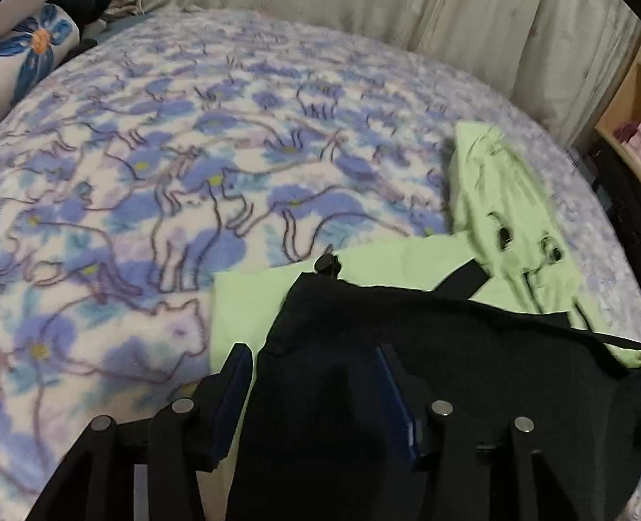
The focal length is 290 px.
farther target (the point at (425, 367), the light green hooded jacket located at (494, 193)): The light green hooded jacket located at (494, 193)
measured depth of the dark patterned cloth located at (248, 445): Not in this picture
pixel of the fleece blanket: (145, 204)
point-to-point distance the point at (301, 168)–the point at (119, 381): 0.23 metres
